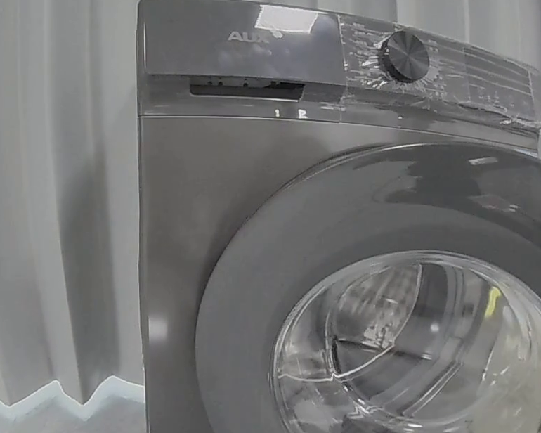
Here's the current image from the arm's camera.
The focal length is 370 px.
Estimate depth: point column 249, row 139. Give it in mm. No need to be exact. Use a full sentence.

From the viewpoint of this photo, point column 249, row 139 is 388 mm away.

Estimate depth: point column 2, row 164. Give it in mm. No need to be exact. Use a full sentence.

From the viewpoint of this photo, point column 2, row 164 is 638 mm away.

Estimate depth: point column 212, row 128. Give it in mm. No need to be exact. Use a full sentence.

From the viewpoint of this photo, point column 212, row 128 is 373 mm away.

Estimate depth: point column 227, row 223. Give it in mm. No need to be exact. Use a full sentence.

From the viewpoint of this photo, point column 227, row 223 is 403 mm away.

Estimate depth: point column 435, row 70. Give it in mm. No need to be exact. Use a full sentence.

From the viewpoint of this photo, point column 435, row 70 is 444 mm away.

